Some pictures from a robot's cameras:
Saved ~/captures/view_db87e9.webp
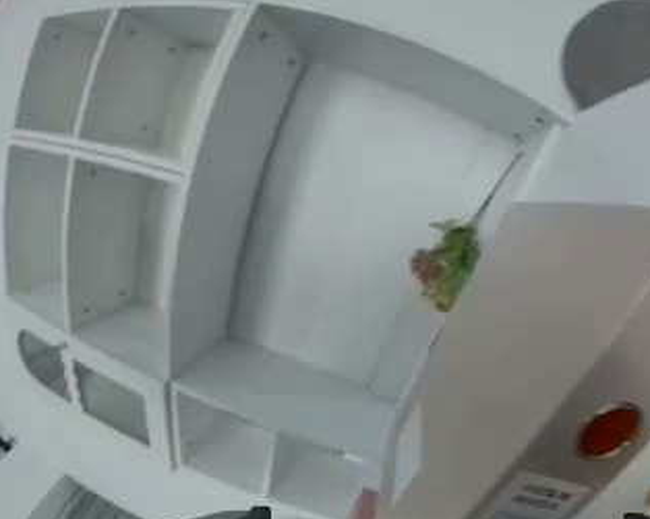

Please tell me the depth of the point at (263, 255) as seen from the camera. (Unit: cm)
82.2
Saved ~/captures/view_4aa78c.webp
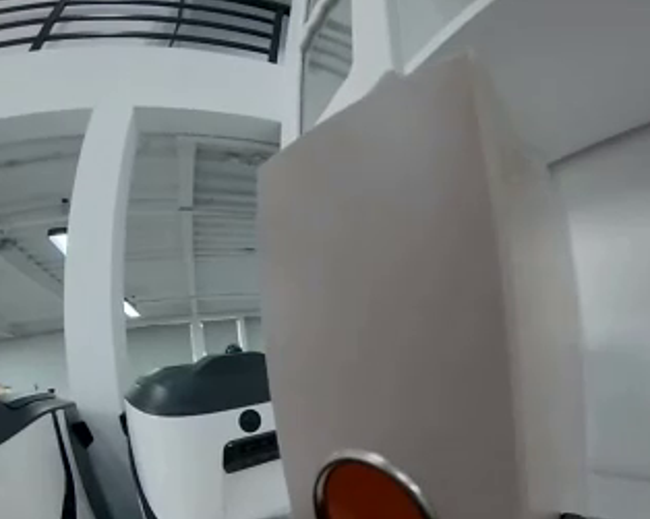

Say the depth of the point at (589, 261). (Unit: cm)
30.1
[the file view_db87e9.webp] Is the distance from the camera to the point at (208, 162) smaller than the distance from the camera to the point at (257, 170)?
Yep.
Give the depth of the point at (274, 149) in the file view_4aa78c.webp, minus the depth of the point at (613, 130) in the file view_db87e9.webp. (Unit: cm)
197.0
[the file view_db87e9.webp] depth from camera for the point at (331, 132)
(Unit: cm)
72.5
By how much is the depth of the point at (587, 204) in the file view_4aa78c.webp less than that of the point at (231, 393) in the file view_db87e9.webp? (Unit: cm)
34.9
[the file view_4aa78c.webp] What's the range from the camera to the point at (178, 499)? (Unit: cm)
58.1
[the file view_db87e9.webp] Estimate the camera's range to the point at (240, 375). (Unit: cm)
73.5
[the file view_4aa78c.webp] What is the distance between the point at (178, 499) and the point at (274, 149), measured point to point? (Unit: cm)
205.1
